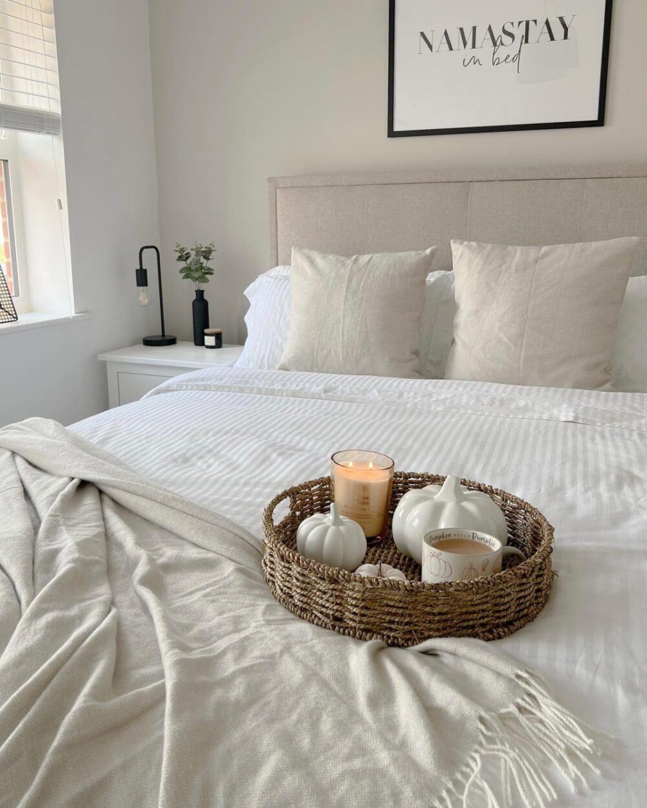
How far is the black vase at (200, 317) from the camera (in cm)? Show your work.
Edges: (199, 288), (201, 346)
Real size: about 24.8 cm
Size in the image = sqrt((201 - 199)^2 + (346 - 288)^2) = 58 px
Focal length: about 730 px
Distance = focal length * real size / size in the image = 730 * 24.8 / 58 = 312.1 cm
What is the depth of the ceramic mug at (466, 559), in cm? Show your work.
Edges: (421, 555), (525, 556)
Real size: about 13.1 cm
Size in the image = sqrt((525 - 421)^2 + (556 - 555)^2) = 104 px
Distance = focal length * real size / size in the image = 730 * 13.1 / 104 = 92.0 cm
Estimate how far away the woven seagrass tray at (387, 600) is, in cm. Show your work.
Edges: (262, 567), (556, 574)
Real size: about 35.2 cm
Size in the image = sqrt((556 - 262)^2 + (574 - 567)^2) = 294 px
Distance = focal length * real size / size in the image = 730 * 35.2 / 294 = 87.4 cm
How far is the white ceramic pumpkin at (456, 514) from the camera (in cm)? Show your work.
Edges: (392, 537), (503, 513)
Real size: about 16.0 cm
Size in the image = sqrt((503 - 392)^2 + (537 - 513)^2) = 114 px
Distance = focal length * real size / size in the image = 730 * 16.0 / 114 = 102.5 cm
